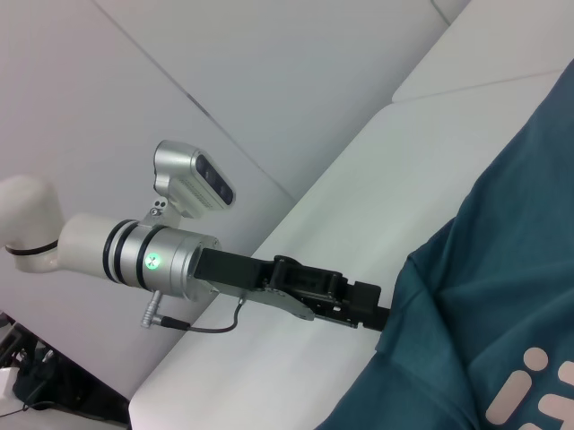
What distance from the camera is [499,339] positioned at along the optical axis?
1.095 feet

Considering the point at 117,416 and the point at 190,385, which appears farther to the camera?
the point at 117,416

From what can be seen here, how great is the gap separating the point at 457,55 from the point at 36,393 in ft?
4.889

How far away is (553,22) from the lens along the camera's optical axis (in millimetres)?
631

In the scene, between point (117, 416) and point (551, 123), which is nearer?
point (551, 123)

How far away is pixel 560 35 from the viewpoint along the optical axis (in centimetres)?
60.0

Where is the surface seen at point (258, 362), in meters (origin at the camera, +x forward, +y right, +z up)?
(0.578, -0.036, -0.154)

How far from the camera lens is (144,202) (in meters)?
0.811

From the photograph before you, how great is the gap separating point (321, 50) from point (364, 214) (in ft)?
1.117

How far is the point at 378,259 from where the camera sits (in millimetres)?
545

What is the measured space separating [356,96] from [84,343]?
55.9 centimetres

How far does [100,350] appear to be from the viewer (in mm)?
768

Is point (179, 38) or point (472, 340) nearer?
point (472, 340)

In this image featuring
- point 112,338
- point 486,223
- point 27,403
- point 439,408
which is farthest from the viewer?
point 27,403

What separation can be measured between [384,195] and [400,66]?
14.01 inches

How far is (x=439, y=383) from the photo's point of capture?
0.346 meters

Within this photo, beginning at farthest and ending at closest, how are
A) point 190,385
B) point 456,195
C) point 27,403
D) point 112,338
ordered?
point 27,403 → point 112,338 → point 190,385 → point 456,195

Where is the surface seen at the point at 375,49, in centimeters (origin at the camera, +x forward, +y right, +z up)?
(88.5, 13.4, 27.2)

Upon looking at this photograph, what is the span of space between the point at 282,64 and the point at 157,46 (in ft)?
0.613

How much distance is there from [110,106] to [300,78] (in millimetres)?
289

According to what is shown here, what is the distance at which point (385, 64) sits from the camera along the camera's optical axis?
89.7 centimetres

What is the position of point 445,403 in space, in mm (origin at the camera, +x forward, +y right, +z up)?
(331, 92, -113)

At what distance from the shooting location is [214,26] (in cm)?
80.1
